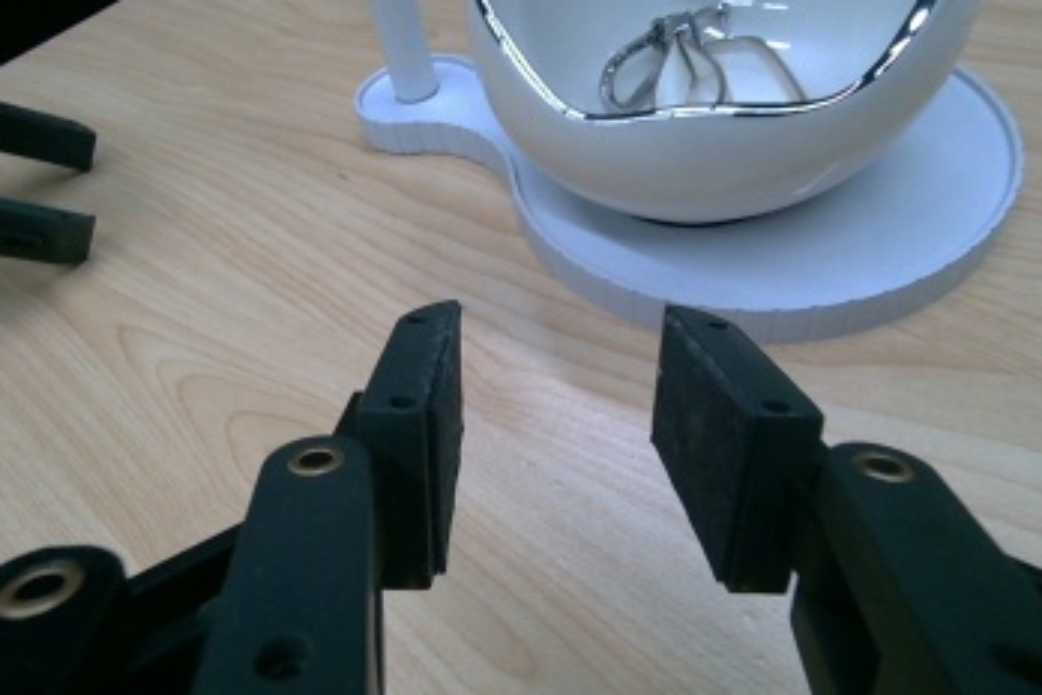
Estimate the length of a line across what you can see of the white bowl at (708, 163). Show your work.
Actual span ≈ 11.1 cm
Edge pixels: (489, 100), (926, 100)
Span in pixels = 926 - 489 = 437 px
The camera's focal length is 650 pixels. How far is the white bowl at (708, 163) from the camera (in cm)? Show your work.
Distance = focal length * actual span / span in pixels = 650 * 11.1 / 437 = 16.5 cm
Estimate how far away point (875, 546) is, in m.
0.061
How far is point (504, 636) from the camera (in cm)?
15.3
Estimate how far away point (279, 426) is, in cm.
20.5
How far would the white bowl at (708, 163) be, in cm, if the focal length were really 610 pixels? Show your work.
Distance = focal length * actual span / span in pixels = 610 * 11.1 / 437 = 15.5 cm
